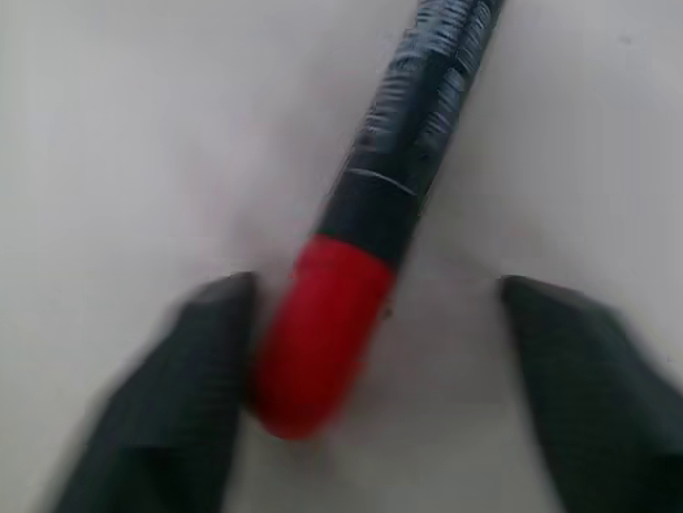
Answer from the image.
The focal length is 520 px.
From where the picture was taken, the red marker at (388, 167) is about 9.3 cm away.
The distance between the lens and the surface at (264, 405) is 8.4 cm.
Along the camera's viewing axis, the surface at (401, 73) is 9.9 cm out.
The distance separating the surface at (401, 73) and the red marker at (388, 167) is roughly 2.0 cm.
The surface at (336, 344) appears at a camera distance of 8.5 cm.
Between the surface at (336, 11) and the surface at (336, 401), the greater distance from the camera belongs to the surface at (336, 11).
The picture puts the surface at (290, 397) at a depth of 8.3 cm.
